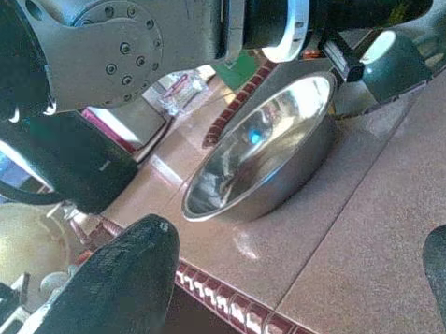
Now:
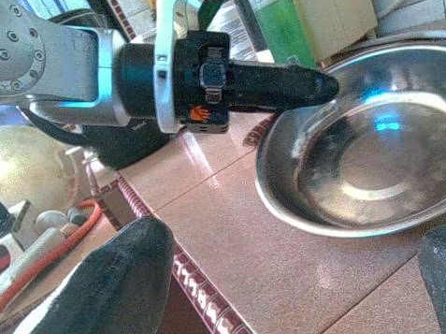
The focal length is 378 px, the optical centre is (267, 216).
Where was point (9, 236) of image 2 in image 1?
[20, 309]
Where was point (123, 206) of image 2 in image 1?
hidden
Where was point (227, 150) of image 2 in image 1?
[191, 157]
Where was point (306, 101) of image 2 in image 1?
moved
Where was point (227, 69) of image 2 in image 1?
moved
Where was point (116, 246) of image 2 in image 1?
on the gripper
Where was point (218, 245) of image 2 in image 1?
[201, 239]
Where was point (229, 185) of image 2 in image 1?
hidden
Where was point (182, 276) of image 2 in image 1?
[178, 278]
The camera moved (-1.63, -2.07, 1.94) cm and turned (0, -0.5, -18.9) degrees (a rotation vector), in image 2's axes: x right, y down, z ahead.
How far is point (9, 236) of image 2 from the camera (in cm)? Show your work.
Match in image 1: (20, 309)
Lens distortion: small
With the camera's turn undone = (20, 309) rotated by (0, 0.5, 18.9) degrees = (8, 224)
Parallax in y = 224 - 236 = -12 px
Pixels from centre = 224 - 216 = 8 px
Depth = (focal length · move down - pixels from centre · move ahead) / parallax = (378 · (-2.07) - 8 · 1.94) / (-12) = (-782.46 - 15.52) / (-12) = -797.98 / (-12) = 66.5 cm
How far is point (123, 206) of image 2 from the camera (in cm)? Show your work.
Match in image 1: hidden, so can't triangulate
Estimated depth ≈ 62.4 cm
